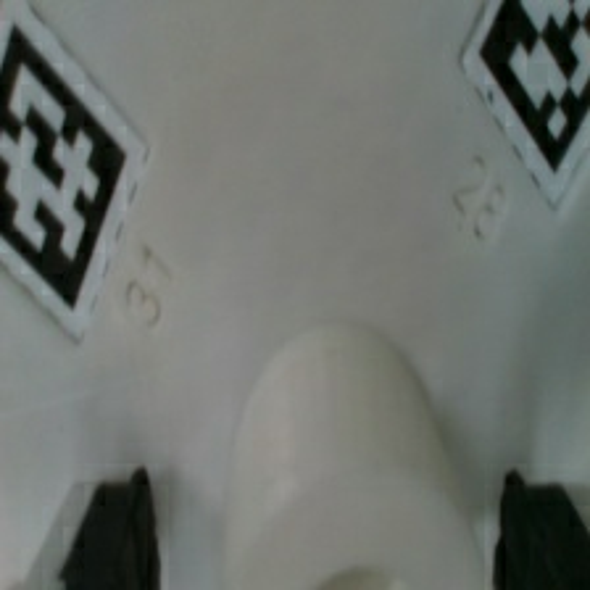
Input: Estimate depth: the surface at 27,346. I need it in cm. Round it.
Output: Around 8 cm.
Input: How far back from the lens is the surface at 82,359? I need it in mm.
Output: Around 76 mm.
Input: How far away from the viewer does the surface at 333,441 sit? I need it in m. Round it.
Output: Around 0.06 m.
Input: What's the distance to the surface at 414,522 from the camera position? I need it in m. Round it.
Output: Around 0.06 m.
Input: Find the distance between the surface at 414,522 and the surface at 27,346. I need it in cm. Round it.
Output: Around 7 cm.
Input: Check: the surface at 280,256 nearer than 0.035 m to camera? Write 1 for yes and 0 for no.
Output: 0
